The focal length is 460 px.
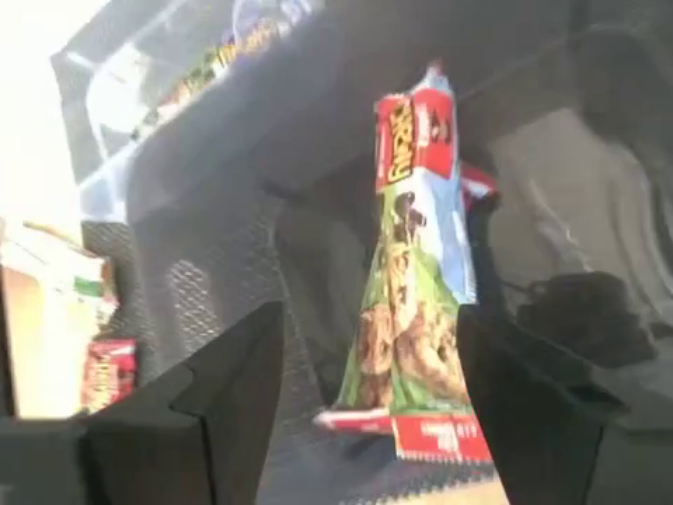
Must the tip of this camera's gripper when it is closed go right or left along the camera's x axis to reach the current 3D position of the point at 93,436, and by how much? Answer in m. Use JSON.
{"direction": "left", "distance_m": 0.030}

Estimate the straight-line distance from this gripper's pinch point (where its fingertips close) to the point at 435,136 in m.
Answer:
0.083

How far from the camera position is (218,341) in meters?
0.083

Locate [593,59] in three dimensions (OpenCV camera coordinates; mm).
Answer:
(98, -73, 171)

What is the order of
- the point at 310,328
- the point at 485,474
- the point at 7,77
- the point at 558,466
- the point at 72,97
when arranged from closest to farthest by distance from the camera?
1. the point at 558,466
2. the point at 485,474
3. the point at 310,328
4. the point at 72,97
5. the point at 7,77

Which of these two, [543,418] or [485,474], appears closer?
[543,418]

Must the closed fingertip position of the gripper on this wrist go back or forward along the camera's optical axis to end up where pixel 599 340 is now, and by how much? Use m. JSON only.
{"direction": "forward", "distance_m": 0.051}

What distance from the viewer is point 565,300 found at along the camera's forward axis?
16.6cm

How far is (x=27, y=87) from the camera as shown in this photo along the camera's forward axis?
36.3 cm

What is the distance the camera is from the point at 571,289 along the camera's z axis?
0.166 meters

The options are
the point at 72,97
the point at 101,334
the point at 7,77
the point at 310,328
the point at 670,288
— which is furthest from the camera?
the point at 7,77

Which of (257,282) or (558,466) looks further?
(257,282)

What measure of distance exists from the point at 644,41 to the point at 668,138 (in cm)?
3.8

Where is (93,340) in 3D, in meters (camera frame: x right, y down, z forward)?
(-0.150, 0.054, 0.280)

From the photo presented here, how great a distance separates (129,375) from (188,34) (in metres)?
0.206

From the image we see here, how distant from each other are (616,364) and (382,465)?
99 millimetres

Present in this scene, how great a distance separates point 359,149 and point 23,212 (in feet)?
0.925

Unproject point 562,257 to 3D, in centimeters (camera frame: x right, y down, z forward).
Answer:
(8.4, 0.2, 16.8)

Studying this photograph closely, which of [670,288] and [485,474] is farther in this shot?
[485,474]

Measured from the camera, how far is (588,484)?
6.4 centimetres

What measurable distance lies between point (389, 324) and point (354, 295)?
1.99 inches

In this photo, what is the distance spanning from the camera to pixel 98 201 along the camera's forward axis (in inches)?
9.42

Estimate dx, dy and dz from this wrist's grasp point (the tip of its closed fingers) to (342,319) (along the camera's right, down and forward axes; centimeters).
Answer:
(-0.8, 1.2, 9.8)

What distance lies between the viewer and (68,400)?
292mm

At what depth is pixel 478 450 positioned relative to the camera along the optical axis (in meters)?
0.134

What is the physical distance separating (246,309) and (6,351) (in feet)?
0.744

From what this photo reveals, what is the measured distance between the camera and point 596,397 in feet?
0.208
